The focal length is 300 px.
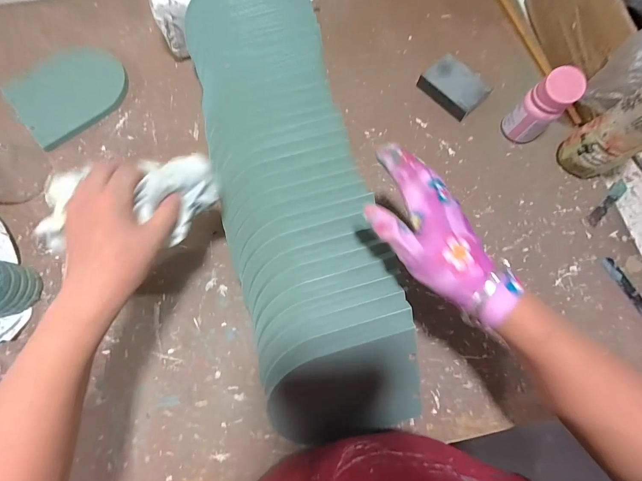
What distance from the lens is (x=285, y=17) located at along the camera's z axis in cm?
40.2

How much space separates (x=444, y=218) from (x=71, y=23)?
0.707m

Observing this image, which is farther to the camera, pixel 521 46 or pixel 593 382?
pixel 521 46

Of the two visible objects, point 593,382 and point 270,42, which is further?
point 270,42

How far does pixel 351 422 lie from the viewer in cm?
35.1

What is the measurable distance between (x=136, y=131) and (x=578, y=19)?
0.726m

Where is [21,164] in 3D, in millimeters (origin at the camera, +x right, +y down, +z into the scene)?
(-451, -114, 454)

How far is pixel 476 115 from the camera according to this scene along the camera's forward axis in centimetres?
49.3

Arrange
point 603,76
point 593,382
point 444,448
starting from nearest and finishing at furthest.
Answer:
point 593,382 → point 444,448 → point 603,76

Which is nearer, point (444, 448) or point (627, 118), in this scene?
point (444, 448)

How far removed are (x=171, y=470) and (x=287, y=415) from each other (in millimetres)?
178

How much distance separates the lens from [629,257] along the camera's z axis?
439 millimetres

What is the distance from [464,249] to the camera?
10.18 inches

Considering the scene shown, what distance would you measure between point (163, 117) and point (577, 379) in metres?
0.606

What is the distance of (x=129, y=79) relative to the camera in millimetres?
505

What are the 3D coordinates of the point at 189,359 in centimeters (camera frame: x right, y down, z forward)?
(-17.3, 15.7, 39.7)

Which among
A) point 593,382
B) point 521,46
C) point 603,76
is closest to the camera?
point 593,382

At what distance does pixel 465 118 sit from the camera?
0.493 m

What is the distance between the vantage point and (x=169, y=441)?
1.220 feet

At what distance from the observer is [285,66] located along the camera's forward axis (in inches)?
15.39

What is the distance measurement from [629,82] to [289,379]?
22.29 inches

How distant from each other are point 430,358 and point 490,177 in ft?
0.948

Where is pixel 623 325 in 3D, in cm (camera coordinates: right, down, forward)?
(41.5, 11.6, 41.4)
